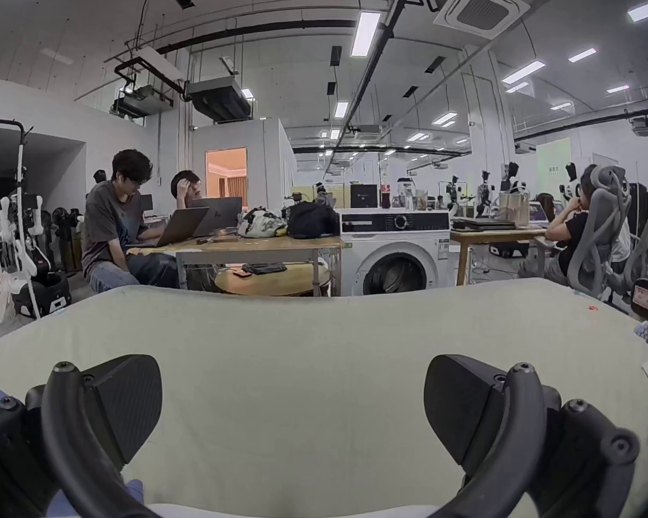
### Quick one: depth of pixel (x=162, y=428)? Reply in plain English.
From where the picture was taken, pixel (x=162, y=428) is about 0.26m away.

### Give the depth of pixel (x=170, y=274) relative to the camera. Reply in plain English.
In camera coordinates, pixel (x=170, y=274) has a depth of 1.19m.

### Seen from the camera, which is farther off, pixel (x=444, y=45) or pixel (x=328, y=100)? Reply in plain English.
Depth comparison of pixel (x=444, y=45) and pixel (x=328, y=100): the farther is pixel (x=328, y=100).

### Tell me which of pixel (x=153, y=69) and pixel (x=456, y=96) sits nearer to the lens. Reply in plain English.
Comparing pixel (x=153, y=69) with pixel (x=456, y=96), the nearer to the camera is pixel (x=153, y=69).

### If I drew a straight line from pixel (x=456, y=96) to pixel (x=153, y=69), how long would it be? Reply in plain English.
Measured point to point, pixel (x=456, y=96) and pixel (x=153, y=69) are 7.70m apart.

### Distance of pixel (x=241, y=421) from the lens? Reply in plain English.
The depth at pixel (x=241, y=421) is 0.32m.

### Distance, pixel (x=241, y=421) to pixel (x=444, y=45)? Reply in plain English.
From pixel (x=241, y=421) to pixel (x=444, y=45) it is 7.80m.

